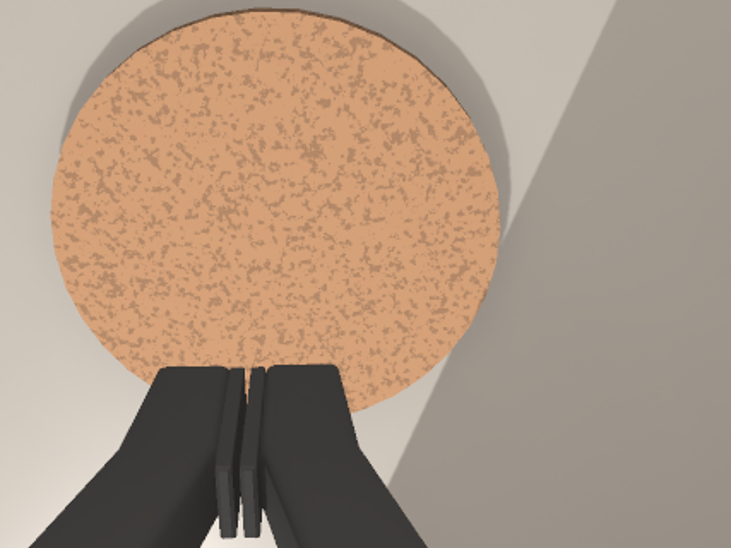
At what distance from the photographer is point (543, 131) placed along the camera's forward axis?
186 mm

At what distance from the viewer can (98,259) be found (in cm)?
19.1

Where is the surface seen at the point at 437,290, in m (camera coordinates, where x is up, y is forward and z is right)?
(-0.003, 0.197, 0.015)

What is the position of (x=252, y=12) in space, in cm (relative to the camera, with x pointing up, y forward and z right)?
(4.8, 17.0, -2.1)

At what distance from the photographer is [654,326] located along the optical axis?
0.207 m

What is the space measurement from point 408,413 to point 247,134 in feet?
0.254

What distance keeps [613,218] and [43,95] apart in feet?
0.391

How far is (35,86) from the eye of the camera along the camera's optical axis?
7.02 inches

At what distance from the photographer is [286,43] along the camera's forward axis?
6.79 inches

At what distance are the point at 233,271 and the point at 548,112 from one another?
0.237 ft

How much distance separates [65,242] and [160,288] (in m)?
0.022

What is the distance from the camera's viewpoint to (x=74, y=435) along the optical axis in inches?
8.48

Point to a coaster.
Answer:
(276, 204)

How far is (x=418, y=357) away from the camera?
20.4 centimetres

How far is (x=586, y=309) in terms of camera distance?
8.06 inches
